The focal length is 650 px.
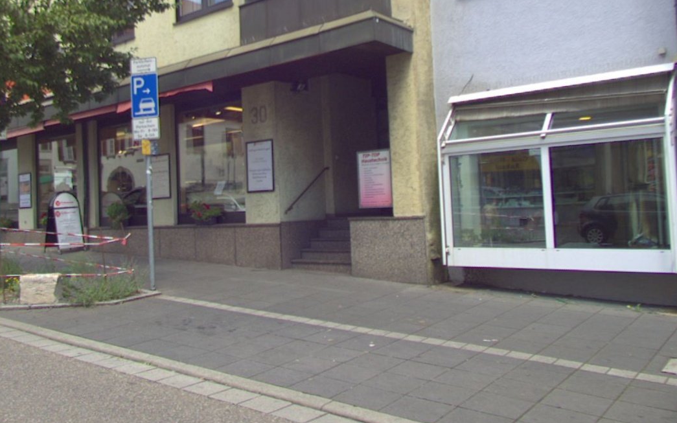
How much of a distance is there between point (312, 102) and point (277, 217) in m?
2.26

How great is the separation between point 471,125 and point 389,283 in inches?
98.3

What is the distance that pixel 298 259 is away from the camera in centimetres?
1119

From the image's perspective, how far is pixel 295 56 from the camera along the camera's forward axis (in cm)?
934

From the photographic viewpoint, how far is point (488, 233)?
894 centimetres

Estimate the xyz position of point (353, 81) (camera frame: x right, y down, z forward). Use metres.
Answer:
(0.28, -2.46, 12.64)

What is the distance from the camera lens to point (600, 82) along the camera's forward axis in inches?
327

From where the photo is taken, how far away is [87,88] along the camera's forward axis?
10201mm

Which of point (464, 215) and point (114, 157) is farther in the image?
point (114, 157)

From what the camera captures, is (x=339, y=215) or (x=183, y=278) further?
(x=339, y=215)

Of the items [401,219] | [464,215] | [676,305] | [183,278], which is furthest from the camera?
[401,219]

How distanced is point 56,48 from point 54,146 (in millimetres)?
6951

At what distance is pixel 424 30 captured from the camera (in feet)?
31.2

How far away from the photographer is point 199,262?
39.4 ft

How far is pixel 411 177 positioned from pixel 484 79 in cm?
168

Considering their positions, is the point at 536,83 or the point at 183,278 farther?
the point at 183,278

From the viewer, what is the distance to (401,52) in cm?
936

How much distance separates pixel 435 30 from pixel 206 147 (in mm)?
11423

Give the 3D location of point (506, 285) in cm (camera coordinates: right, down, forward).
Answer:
(226, 98, 926)

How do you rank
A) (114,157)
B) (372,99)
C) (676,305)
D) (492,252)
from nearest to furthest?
(676,305) → (492,252) → (372,99) → (114,157)

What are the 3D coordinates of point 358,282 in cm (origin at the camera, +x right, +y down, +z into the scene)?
(28, 102, 988)

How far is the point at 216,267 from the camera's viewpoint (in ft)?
38.5

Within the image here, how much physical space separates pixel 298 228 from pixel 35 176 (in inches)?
329
